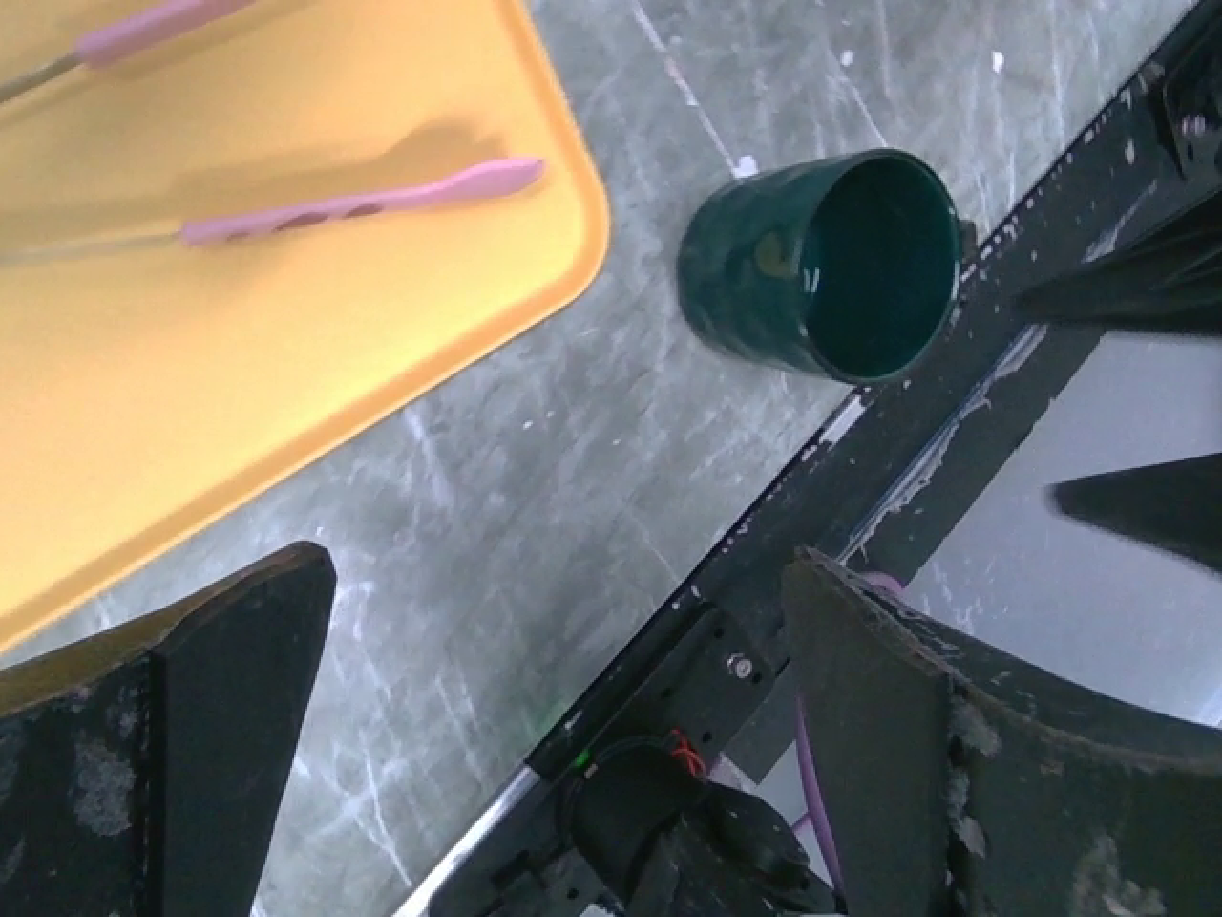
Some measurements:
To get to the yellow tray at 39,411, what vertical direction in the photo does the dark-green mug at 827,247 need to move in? down
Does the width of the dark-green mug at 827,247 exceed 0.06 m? Yes.
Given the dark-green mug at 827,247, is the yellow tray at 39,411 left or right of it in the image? left
